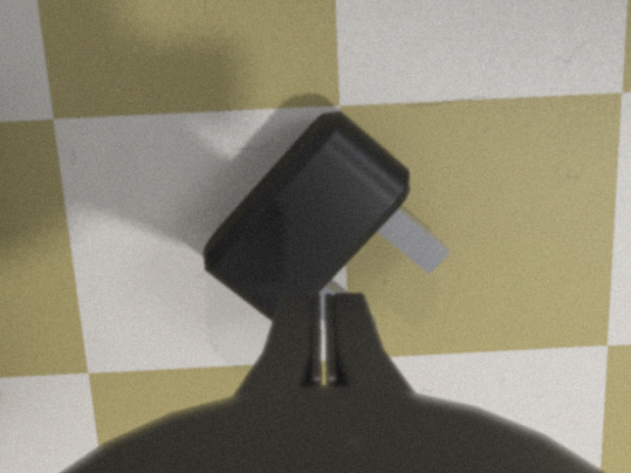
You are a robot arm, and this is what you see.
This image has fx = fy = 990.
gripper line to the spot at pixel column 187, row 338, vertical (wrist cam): Down by 2cm
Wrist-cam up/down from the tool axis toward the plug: Up
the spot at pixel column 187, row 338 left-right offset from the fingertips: Left by 3cm
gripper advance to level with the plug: 3cm
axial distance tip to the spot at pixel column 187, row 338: 4cm
